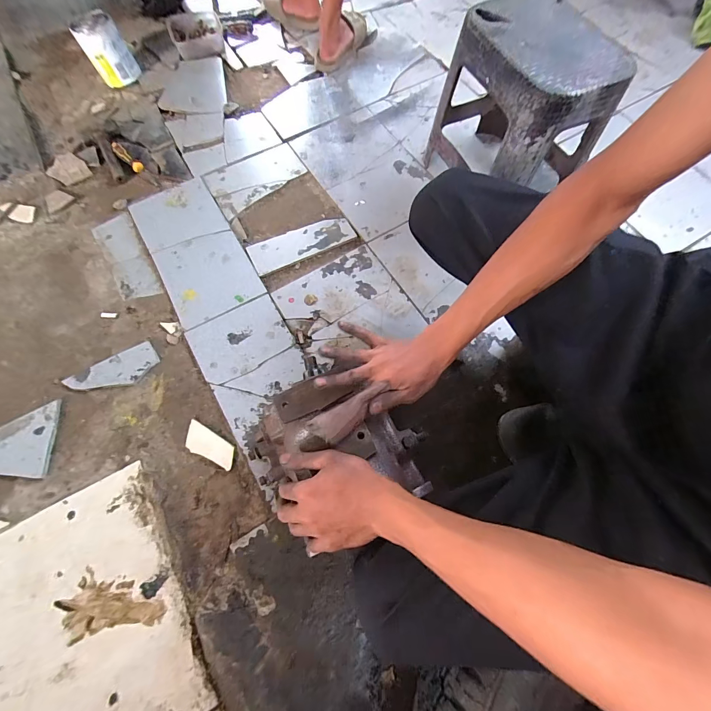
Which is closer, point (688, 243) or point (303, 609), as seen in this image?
point (303, 609)

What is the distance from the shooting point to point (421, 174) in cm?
85.6

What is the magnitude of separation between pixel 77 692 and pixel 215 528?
282mm

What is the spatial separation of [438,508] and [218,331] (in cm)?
56.8

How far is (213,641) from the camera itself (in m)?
0.51

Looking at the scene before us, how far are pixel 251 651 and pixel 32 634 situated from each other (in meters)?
0.36

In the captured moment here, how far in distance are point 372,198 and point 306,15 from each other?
0.74m

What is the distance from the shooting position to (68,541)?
0.57 metres

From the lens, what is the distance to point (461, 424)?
63.7cm

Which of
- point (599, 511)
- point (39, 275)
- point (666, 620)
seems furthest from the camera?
point (39, 275)

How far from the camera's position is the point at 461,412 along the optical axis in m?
0.64

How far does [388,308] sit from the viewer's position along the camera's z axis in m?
0.72

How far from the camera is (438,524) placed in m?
0.28

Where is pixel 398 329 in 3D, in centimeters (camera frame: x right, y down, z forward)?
(9.0, -5.4, 71.1)

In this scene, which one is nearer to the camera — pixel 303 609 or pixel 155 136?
pixel 303 609

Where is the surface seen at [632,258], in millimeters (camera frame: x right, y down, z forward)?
(323, -113, 396)

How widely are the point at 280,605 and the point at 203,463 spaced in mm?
266

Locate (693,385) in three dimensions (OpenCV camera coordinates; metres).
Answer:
(0.345, 0.030, 0.346)

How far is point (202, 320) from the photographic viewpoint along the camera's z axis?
2.336 feet

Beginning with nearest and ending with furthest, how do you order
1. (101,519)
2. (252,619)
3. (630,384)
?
(630,384), (252,619), (101,519)

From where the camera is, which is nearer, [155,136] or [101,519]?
[101,519]

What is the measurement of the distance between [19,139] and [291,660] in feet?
4.42

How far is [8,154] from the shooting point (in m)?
0.88
